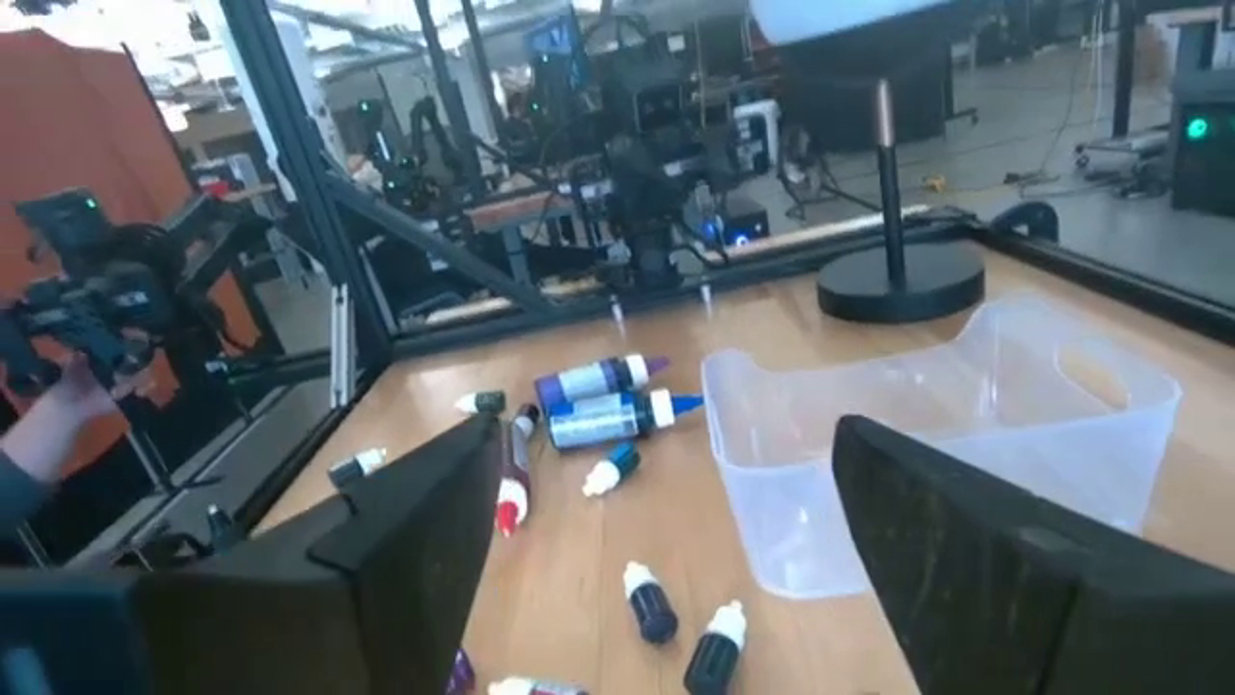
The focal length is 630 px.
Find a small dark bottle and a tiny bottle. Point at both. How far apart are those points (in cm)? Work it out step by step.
Small dark bottle: at (645, 595), depth: about 30.7 cm
Tiny bottle: at (614, 466), depth: about 42.7 cm
Gap across the image: about 4.4 cm
Depth gap = 42.7 - 30.7 = 12.0 cm
Total distance = sqrt(gap across the image^2 + depth gap^2) = sqrt(4.4^2 + 12.0^2) = 12.8 cm
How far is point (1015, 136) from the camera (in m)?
4.233
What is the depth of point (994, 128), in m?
4.363
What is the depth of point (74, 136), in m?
2.345
